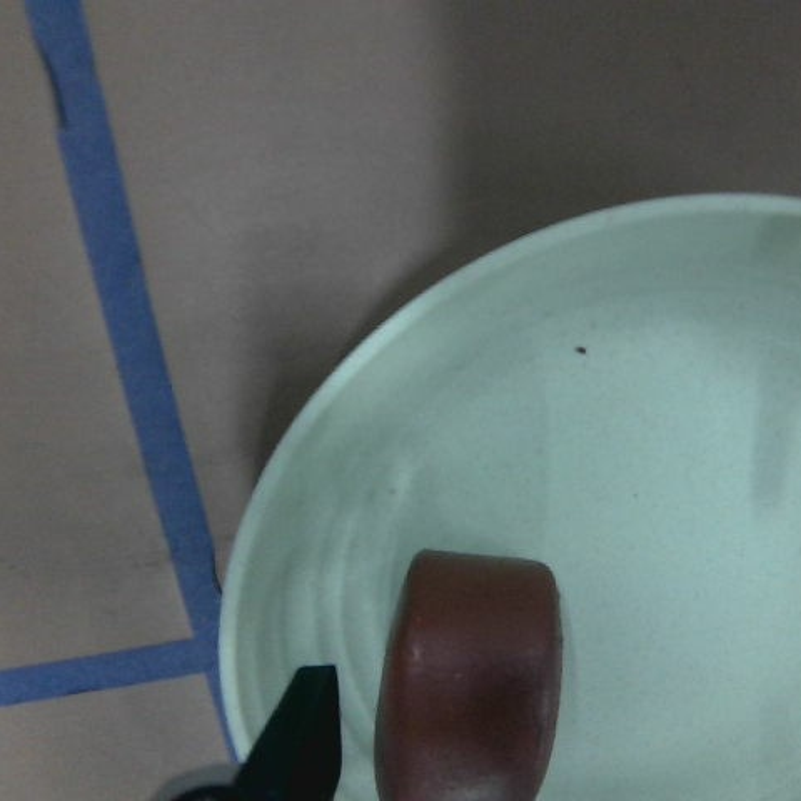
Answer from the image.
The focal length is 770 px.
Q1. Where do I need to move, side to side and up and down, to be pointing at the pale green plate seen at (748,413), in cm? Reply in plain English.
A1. Jog 4 centimetres right and 5 centimetres up.

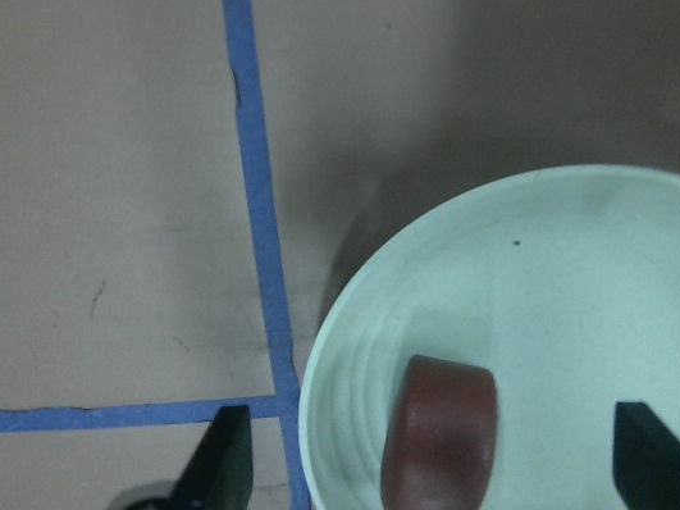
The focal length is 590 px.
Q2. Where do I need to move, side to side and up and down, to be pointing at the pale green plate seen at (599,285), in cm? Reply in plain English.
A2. Jog 7 centimetres right and 2 centimetres up.

